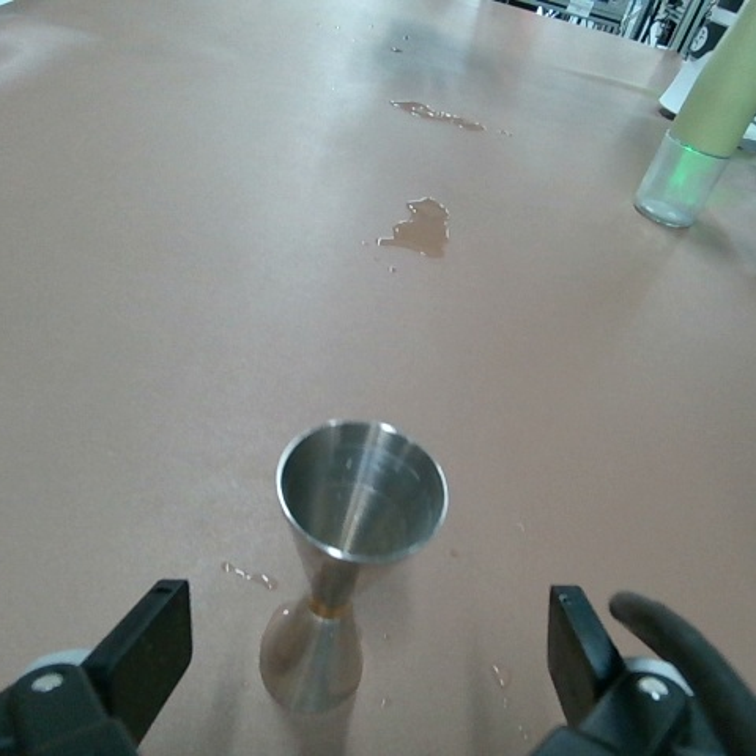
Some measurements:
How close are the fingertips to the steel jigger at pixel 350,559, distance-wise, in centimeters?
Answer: 1.9 cm.
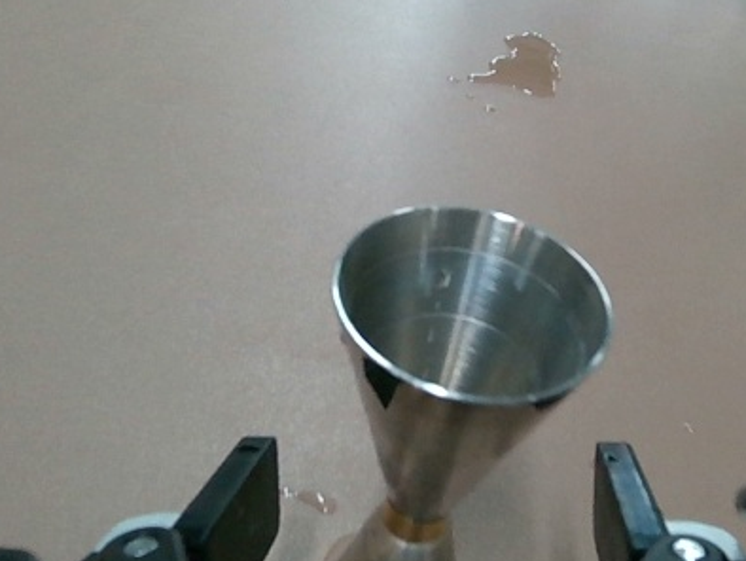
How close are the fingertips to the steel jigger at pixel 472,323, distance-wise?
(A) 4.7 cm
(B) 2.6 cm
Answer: A
